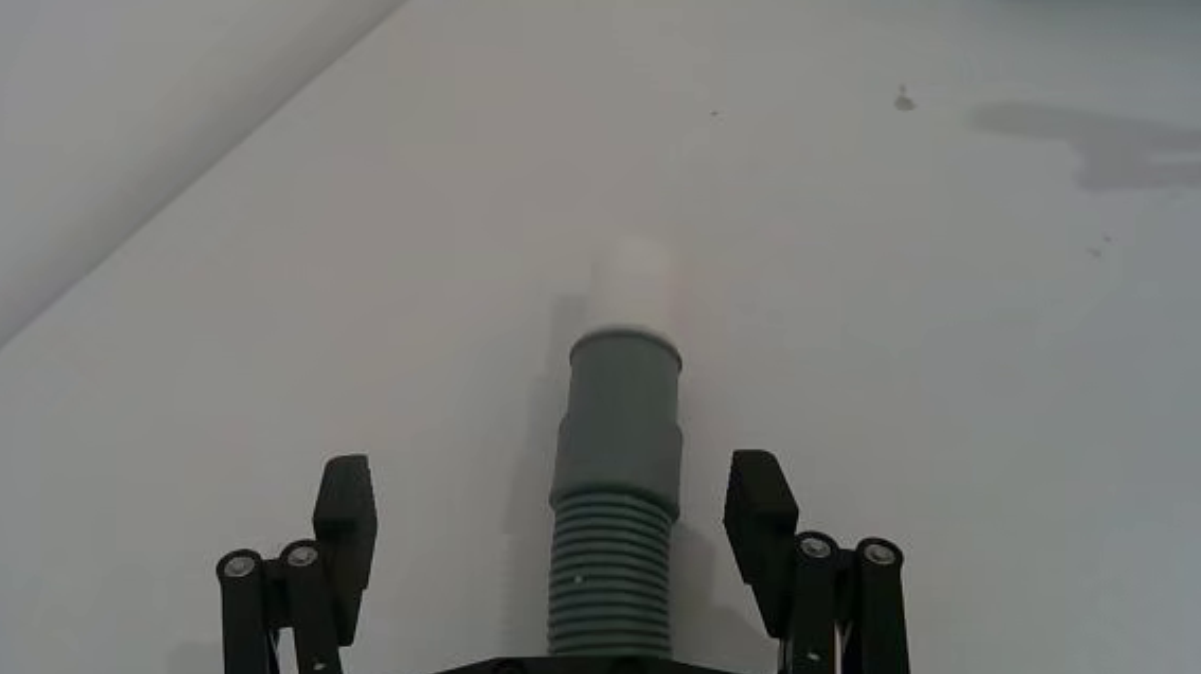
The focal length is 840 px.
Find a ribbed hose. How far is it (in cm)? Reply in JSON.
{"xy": [608, 560], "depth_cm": 15.5}
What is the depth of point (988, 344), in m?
0.190
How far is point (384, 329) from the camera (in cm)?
22.5
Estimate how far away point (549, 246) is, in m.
0.232
